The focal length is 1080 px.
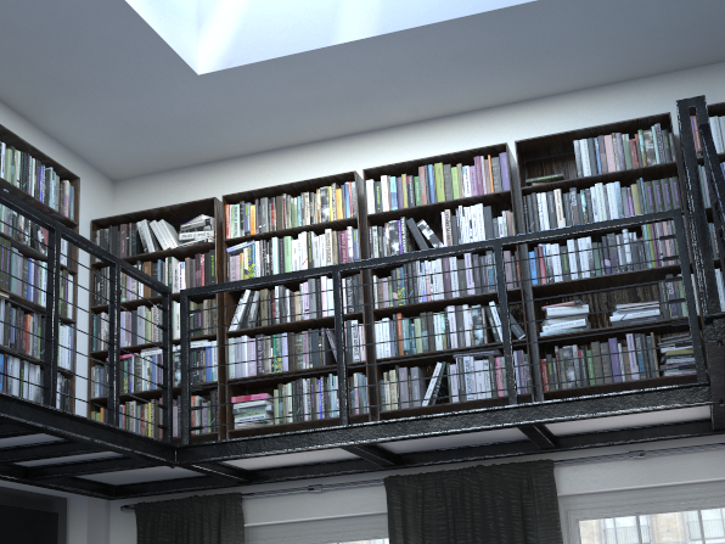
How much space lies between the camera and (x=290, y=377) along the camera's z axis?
6206 millimetres

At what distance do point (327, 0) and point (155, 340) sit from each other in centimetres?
223

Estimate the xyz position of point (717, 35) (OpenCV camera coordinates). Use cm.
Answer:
(192, -128, 584)

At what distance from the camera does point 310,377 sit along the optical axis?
246 inches

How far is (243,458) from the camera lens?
17.6 ft

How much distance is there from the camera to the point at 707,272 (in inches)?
148

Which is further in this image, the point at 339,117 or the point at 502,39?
the point at 339,117

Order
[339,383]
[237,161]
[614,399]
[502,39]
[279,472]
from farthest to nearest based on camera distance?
[237,161] > [279,472] > [502,39] > [339,383] > [614,399]

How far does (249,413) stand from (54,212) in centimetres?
154

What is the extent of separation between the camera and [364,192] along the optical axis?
6268 millimetres

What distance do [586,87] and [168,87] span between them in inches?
94.7

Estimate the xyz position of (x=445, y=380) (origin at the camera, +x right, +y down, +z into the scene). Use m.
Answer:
(0.46, 0.60, 5.90)

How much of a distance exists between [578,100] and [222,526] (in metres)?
3.23

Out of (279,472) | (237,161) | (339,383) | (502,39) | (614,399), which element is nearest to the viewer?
(614,399)

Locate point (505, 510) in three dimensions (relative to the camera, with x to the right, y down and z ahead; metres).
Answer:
(0.76, 1.27, 5.67)

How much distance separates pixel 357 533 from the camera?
6.10 meters

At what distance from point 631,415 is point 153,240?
309 cm

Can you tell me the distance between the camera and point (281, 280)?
5539 millimetres

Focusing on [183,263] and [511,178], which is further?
[183,263]

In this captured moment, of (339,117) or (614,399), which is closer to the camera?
(614,399)

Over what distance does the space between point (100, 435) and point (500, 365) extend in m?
2.14

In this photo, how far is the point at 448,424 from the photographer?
505 cm

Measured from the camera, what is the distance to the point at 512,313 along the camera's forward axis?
607 centimetres
